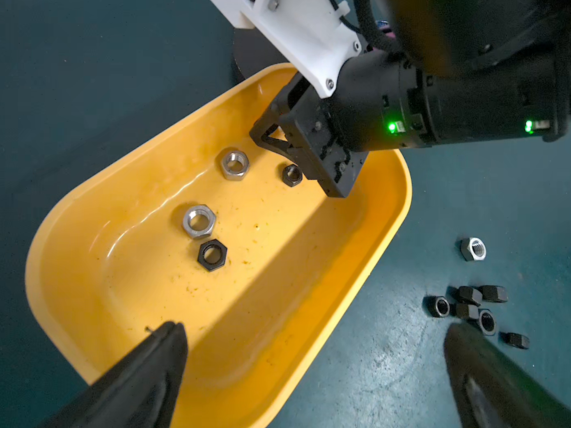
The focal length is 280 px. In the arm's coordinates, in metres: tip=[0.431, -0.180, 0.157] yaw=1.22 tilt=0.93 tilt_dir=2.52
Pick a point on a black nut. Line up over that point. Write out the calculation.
Black nut: pixel (212, 255)
Spot straight below the gripper: (257, 326)
Gap right in the picture ~ -0.039 m
Gap up in the picture ~ 0.049 m
Picture right, in the arm's axes = (cos(yaw), sin(yaw)) = (cos(1.22), sin(1.22)) = (0.344, 0.939)
Picture up, in the arm's axes = (-sin(yaw), cos(yaw)) = (-0.939, 0.344)
Move = gap right * picture right + gap up * picture up = -0.039 * (0.344, 0.939) + 0.049 * (-0.939, 0.344) = (-0.059, -0.020) m
Target = tip + move = (0.431, -0.180) + (-0.059, -0.020) = (0.372, -0.200) m
Length of the move = sqrt((-0.059)**2 + (-0.020)**2) = 0.062 m
Lined up before moving (within 0.02 m)? 0.062 >= 0.02, so no
